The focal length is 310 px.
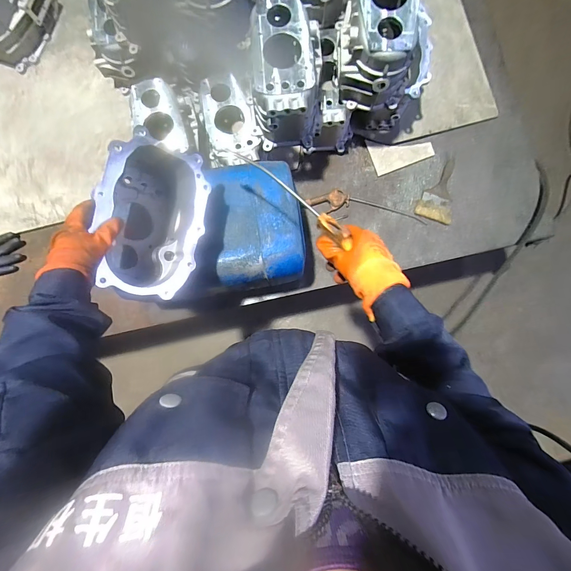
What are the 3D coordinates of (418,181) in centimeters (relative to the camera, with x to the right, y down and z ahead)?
(42.3, -32.9, 97.5)

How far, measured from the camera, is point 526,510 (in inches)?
6.74

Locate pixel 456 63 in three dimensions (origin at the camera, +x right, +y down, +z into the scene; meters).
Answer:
(0.579, -0.752, 1.041)

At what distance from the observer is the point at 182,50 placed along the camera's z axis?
2.797 ft

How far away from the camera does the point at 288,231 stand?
0.691 m

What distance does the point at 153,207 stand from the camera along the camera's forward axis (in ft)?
2.273

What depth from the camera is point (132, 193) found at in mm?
659

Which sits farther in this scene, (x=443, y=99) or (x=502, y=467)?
(x=443, y=99)

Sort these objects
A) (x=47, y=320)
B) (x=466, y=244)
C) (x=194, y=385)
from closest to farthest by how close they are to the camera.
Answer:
1. (x=194, y=385)
2. (x=47, y=320)
3. (x=466, y=244)

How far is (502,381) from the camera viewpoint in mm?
1385

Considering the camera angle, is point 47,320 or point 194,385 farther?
point 47,320

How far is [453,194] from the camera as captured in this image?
38.10 inches

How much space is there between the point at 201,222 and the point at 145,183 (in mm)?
187

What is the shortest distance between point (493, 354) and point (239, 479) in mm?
1570

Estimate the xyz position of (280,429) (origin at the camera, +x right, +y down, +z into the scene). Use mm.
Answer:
(-3, 87, 185)

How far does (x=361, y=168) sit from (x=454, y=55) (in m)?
0.531

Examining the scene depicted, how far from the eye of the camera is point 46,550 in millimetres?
133

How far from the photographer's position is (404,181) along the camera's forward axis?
3.209 feet

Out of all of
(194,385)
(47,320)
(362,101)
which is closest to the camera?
(194,385)

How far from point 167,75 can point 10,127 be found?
0.538 meters

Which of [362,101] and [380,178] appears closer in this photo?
[362,101]

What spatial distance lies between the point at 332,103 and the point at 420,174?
0.367 metres

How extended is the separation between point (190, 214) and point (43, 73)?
899 millimetres
